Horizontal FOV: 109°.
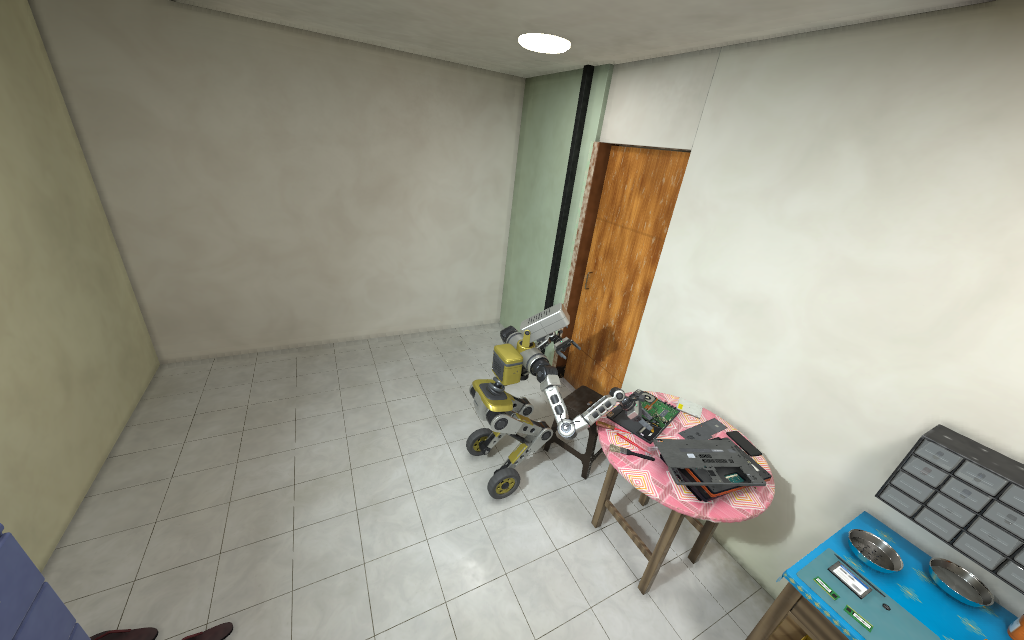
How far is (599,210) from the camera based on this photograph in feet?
9.194

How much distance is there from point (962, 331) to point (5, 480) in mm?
3684

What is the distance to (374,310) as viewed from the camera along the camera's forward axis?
3641mm

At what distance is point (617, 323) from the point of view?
2762 mm

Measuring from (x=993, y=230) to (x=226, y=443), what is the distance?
3750mm

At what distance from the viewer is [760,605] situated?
6.064 feet

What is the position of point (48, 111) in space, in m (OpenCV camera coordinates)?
(-2.599, -1.169, 2.049)

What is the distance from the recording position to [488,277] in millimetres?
4070

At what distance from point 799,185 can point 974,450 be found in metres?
1.115

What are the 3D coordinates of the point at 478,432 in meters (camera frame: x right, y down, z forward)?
(-0.223, 0.749, 2.433)

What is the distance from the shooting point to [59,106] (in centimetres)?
214.8

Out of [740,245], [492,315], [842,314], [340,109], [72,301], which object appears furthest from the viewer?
[492,315]

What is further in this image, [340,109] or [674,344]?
[340,109]

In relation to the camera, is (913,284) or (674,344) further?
(674,344)

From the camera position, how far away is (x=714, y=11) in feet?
4.670

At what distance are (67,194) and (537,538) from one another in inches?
131.89

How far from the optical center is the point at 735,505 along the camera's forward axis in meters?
1.505

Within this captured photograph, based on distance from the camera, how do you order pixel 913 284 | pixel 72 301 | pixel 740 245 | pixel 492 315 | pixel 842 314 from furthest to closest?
pixel 492 315 > pixel 72 301 > pixel 740 245 > pixel 842 314 > pixel 913 284

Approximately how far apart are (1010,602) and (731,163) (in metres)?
1.905

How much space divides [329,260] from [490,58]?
6.910ft

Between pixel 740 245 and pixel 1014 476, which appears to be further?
pixel 740 245

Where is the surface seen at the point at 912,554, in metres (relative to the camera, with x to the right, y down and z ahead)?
(1.477, 0.865, 1.347)

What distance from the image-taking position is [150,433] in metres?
2.382
